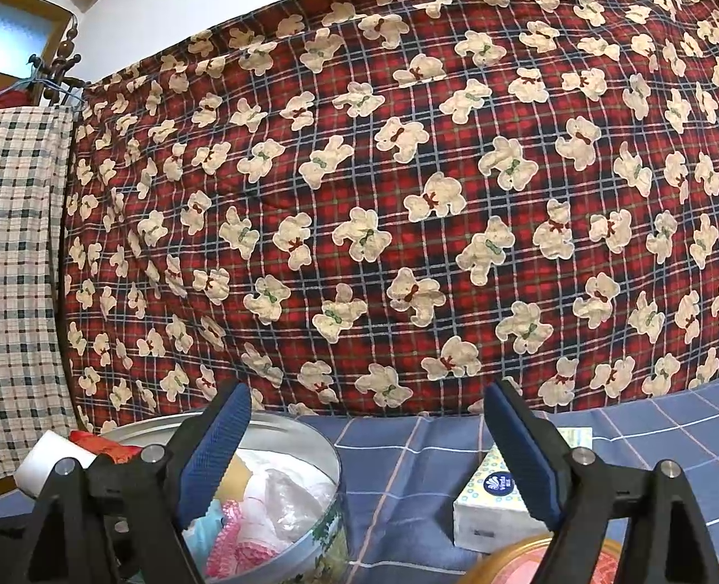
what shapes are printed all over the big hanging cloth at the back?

cream teddy bears

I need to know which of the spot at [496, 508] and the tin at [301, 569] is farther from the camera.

The spot at [496, 508].

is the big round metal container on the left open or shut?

it's open, with a bunch of stuff inside.

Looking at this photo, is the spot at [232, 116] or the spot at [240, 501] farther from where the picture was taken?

The spot at [232, 116].

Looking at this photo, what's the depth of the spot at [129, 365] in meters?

0.611 m.

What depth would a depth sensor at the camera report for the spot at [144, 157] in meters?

0.543 m.

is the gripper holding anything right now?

no, there's nothing between its fingers.

